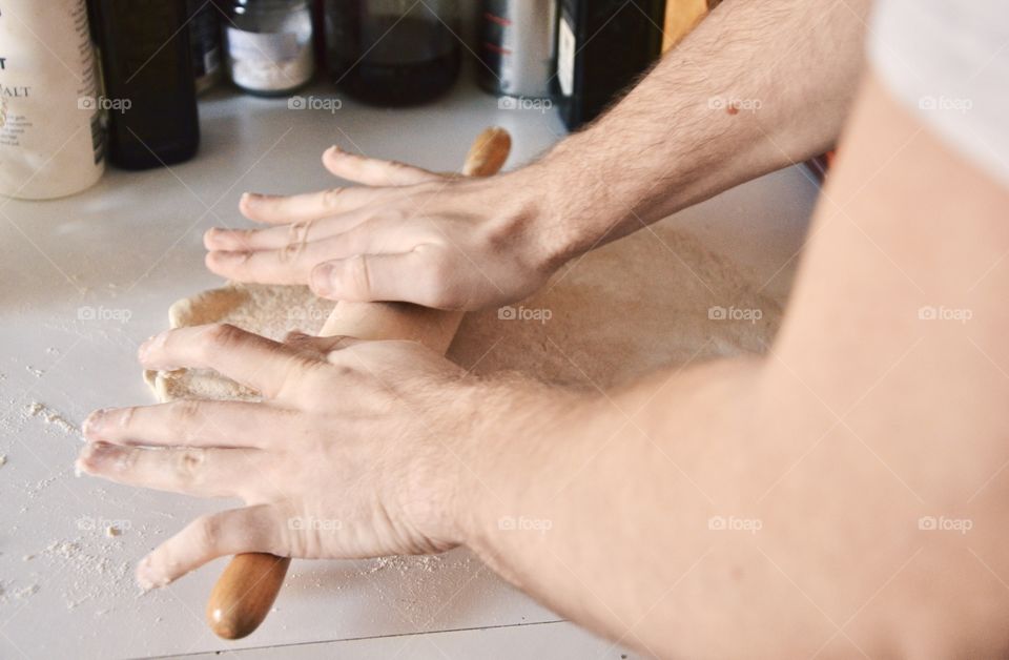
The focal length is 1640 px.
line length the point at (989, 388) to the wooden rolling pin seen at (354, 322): 36.7 cm
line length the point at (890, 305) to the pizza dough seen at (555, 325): 33.9 cm
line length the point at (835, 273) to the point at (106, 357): 42.7 cm
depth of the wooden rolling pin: 81.2 cm
